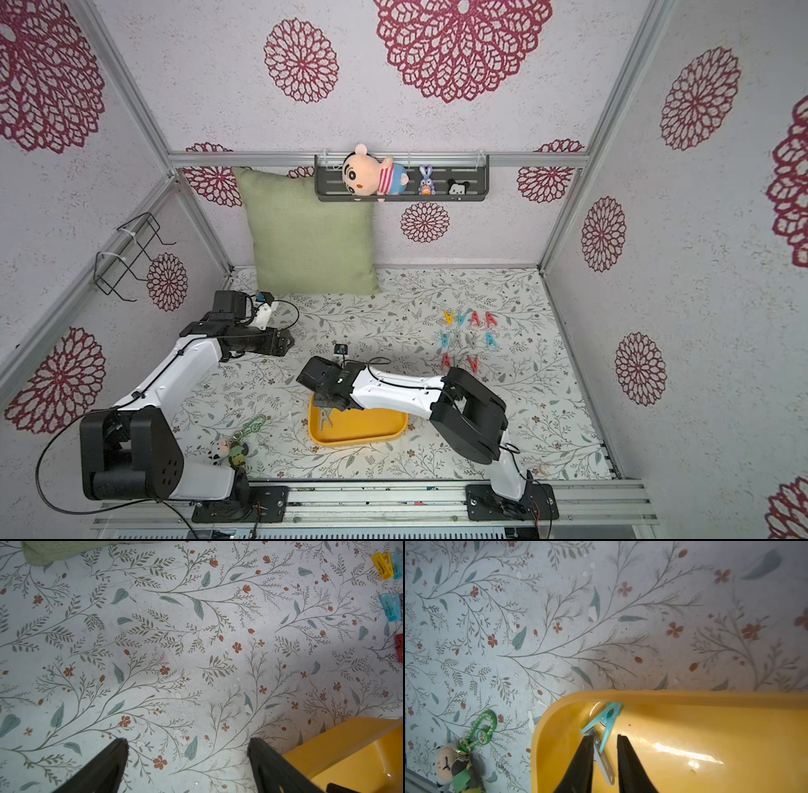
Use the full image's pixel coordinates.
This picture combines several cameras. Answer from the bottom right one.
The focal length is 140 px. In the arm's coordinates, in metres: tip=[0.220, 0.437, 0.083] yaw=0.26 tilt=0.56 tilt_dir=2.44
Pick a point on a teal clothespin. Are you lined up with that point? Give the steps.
Teal clothespin: at (606, 717)
Spot straight below the gripper: (623, 715)
Error right in the picture ≈ -0.014 m
Error up in the picture ≈ 0.001 m
Picture right, in the arm's axes = (cos(yaw), sin(yaw)) = (cos(0.26), sin(0.26)) = (0.966, 0.257)
Picture up, in the arm's axes = (-sin(yaw), cos(yaw)) = (-0.257, 0.966)
Move = error right × picture right + error up × picture up = -0.014 × (0.966, 0.257) + 0.001 × (-0.257, 0.966) = (-0.014, -0.003) m
Target = tip + move = (0.220, 0.437) + (-0.014, -0.003) = (0.206, 0.434) m
Length of the move = √((-0.014)² + (-0.003)²) = 0.014 m
Lined up (within 0.02 m)? 0.014 < 0.02, so yes
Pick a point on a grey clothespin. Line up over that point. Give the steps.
Grey clothespin: at (604, 766)
Spot straight below the gripper: (623, 715)
Error right in the picture ≈ -0.017 m
Error up in the picture ≈ -0.047 m
Picture right, in the arm's axes = (cos(yaw), sin(yaw)) = (cos(0.26), sin(0.26)) = (0.966, 0.257)
Picture up, in the arm's axes = (-sin(yaw), cos(yaw)) = (-0.257, 0.966)
Move = error right × picture right + error up × picture up = -0.017 × (0.966, 0.257) + (-0.047) × (-0.257, 0.966) = (-0.004, -0.050) m
Target = tip + move = (0.220, 0.437) + (-0.004, -0.050) = (0.216, 0.387) m
Length of the move = √((-0.004)² + (-0.050)²) = 0.050 m
Already lined up (within 0.02 m)? 0.050 ≥ 0.02, so no
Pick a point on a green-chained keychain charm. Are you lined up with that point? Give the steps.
Green-chained keychain charm: at (481, 733)
Spot straight below the gripper: (623, 715)
Error right in the picture ≈ -0.208 m
Error up in the picture ≈ -0.046 m
Picture right, in the arm's axes = (cos(yaw), sin(yaw)) = (cos(0.26), sin(0.26)) = (0.966, 0.257)
Picture up, in the arm's axes = (-sin(yaw), cos(yaw)) = (-0.257, 0.966)
Move = error right × picture right + error up × picture up = -0.208 × (0.966, 0.257) + (-0.046) × (-0.257, 0.966) = (-0.189, -0.098) m
Target = tip + move = (0.220, 0.437) + (-0.189, -0.098) = (0.031, 0.339) m
Length of the move = √((-0.189)² + (-0.098)²) = 0.213 m
Lined up (within 0.02 m)? 0.213 ≥ 0.02, so no
